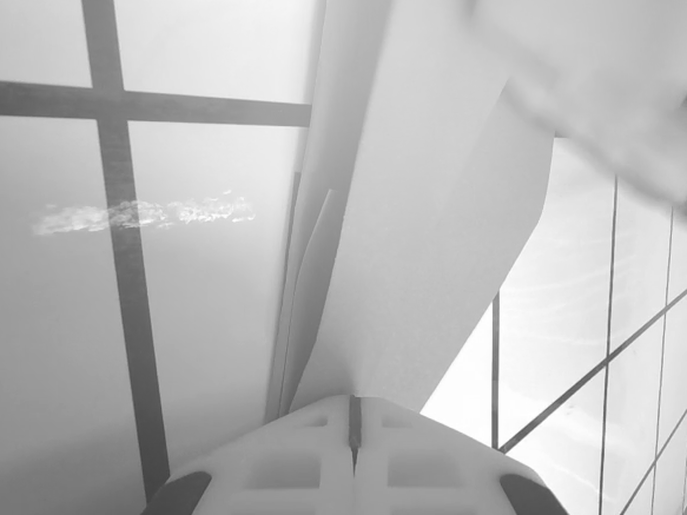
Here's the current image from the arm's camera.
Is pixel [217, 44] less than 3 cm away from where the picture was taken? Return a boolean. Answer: False
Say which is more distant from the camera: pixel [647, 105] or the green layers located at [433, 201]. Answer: green layers located at [433, 201]
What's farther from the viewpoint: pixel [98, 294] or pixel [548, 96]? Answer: pixel [548, 96]
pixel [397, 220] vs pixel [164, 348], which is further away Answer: pixel [397, 220]
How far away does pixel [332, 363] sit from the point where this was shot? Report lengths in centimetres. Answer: 8.9
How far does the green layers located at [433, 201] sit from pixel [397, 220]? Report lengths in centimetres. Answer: 1.0
